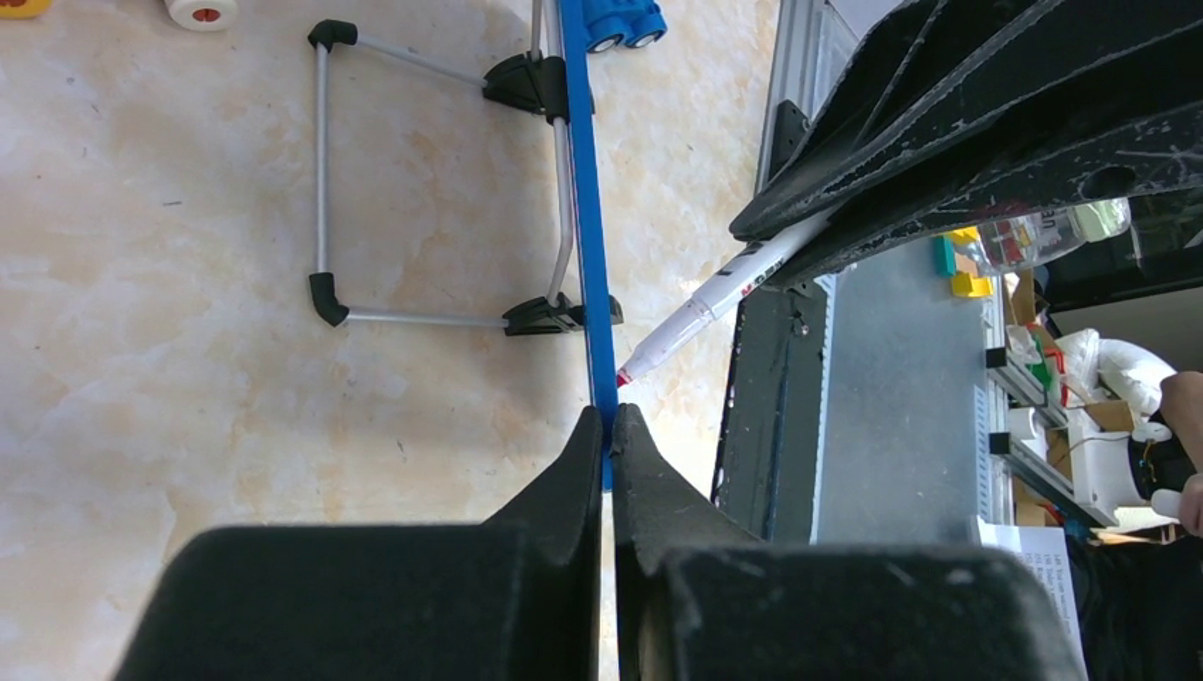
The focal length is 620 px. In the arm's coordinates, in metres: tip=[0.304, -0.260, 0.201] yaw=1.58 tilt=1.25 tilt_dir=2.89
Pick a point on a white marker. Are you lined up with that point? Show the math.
White marker: at (762, 258)
Where the gripper would land if lowered straight down: (370, 469)
Error right in the image ≈ 0.033 m
Error up in the image ≈ 0.044 m
Image right, in the arm's axes = (cos(yaw), sin(yaw)) = (cos(1.58), sin(1.58)) = (-0.009, 1.000)
Image up, in the arm's axes = (-sin(yaw), cos(yaw)) = (-1.000, -0.009)
Move = error right * image right + error up * image up = 0.033 * (-0.009, 1.000) + 0.044 * (-1.000, -0.009) = (-0.044, 0.033) m
Goal = tip + move = (0.304, -0.260) + (-0.044, 0.033) = (0.260, -0.227) m
Length of the move = sqrt((-0.044)^2 + 0.033^2) = 0.055 m
Lined up (within 0.02 m)? 0.055 >= 0.02, so no
